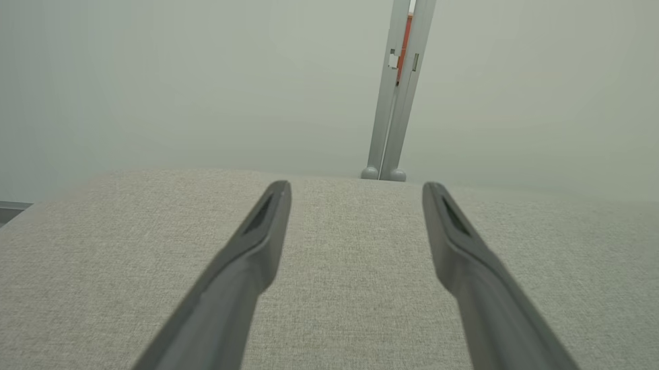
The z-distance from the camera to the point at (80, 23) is 61.5 cm.
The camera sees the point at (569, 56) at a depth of 63.7 cm.
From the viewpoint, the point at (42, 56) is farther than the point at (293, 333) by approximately 41.0 cm.
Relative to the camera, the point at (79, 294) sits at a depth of 25.2 cm.
